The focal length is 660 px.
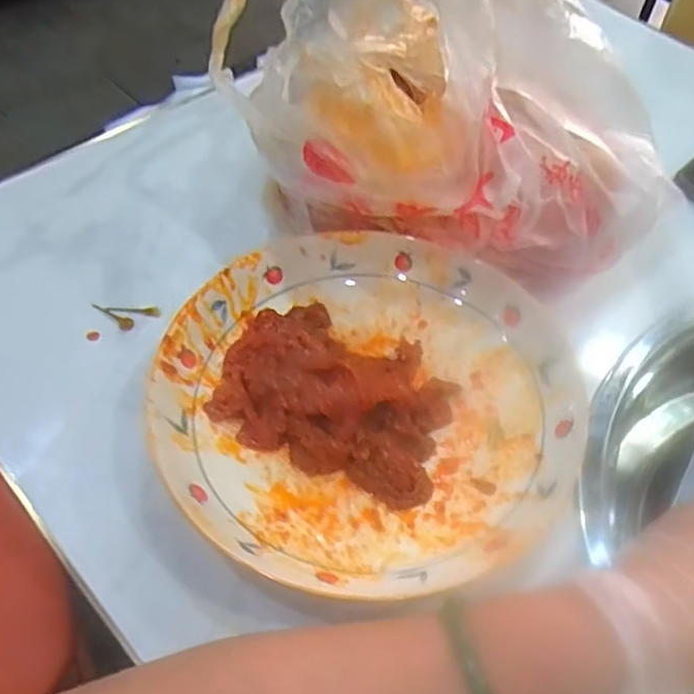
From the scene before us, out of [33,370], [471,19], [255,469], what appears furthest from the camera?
[33,370]

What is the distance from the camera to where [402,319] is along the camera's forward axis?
41.9cm

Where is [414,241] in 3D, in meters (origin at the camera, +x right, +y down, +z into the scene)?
(0.042, -0.065, 0.420)

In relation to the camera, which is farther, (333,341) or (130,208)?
(130,208)

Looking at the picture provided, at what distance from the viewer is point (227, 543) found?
0.298 m

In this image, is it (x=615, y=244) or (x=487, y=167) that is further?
(x=615, y=244)

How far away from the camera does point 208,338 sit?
386mm

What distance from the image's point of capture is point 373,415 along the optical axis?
0.355m

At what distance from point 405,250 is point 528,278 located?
0.083m

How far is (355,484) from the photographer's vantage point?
0.350m

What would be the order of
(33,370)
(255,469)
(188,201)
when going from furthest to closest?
(188,201) > (33,370) > (255,469)

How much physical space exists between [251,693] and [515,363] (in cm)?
24.2

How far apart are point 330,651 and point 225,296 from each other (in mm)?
219

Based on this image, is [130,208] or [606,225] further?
[130,208]

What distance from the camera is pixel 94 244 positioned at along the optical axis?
0.464 metres

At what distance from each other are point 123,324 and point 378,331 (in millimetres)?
161

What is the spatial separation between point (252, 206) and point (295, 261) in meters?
0.105

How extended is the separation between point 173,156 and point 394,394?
11.76 inches

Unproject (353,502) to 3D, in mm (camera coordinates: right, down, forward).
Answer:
(3, 84, 346)

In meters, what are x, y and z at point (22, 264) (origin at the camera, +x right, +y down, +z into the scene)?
(-0.211, -0.052, 0.440)

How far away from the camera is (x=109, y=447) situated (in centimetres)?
37.6

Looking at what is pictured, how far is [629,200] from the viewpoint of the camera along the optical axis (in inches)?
15.84

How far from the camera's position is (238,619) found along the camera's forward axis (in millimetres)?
309
